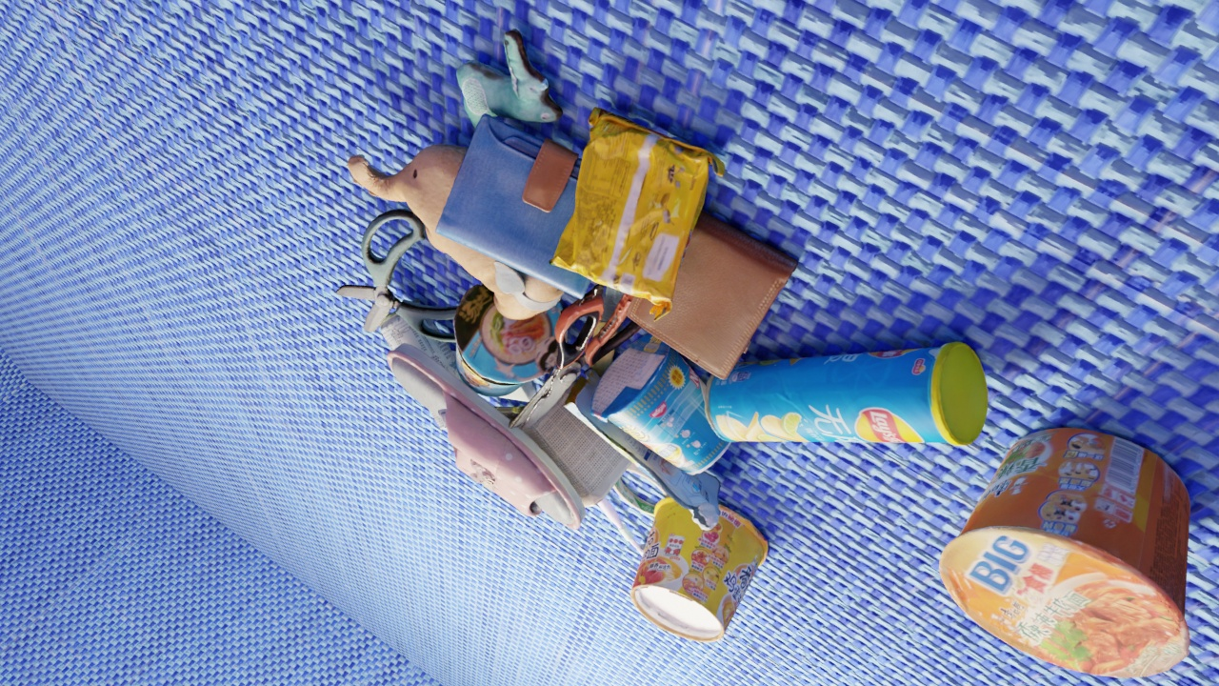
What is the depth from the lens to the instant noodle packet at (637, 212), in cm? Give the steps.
Opposite edges: (660, 133), (600, 284)
True size across the view ≈ 11.9 cm
Apparent size = sqrt((660 - 600)^2 + (284 - 133)^2) = 162 px
Focal length ≈ 870 px
Distance from the camera = focal length * true size / apparent size = 870 * 11.9 / 162 = 63.9 cm
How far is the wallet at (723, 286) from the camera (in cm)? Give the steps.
Opposite edges: (752, 237), (677, 351)
True size across the view ≈ 10.7 cm
Apparent size = sqrt((752 - 677)^2 + (351 - 237)^2) = 136 px
Distance from the camera = focal length * true size / apparent size = 870 * 10.7 / 136 = 68.4 cm
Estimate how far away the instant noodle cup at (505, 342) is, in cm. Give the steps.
Opposite edges: (483, 286), (483, 395)
True size across the view ≈ 11.0 cm
Apparent size = 395 - 286 = 109 px
Distance from the camera = focal length * true size / apparent size = 870 * 11.0 / 109 = 87.8 cm
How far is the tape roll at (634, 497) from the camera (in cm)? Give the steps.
Opposite edges: (614, 483), (655, 507)
True size across the view ≈ 5.5 cm
Apparent size = sqrt((655 - 614)^2 + (507 - 483)^2) = 48 px
Distance from the camera = focal length * true size / apparent size = 870 * 5.5 / 48 = 99.7 cm
